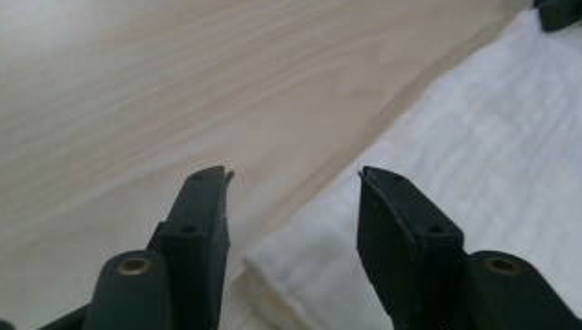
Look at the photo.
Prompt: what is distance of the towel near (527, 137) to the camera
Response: 20.9 centimeters, roughly.

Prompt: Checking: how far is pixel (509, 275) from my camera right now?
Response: Around 6.8 centimeters.

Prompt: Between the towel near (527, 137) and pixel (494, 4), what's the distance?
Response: About 11.8 centimeters.

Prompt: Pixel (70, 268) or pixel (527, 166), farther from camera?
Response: pixel (527, 166)

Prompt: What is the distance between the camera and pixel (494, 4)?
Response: That's 27.9 centimeters.

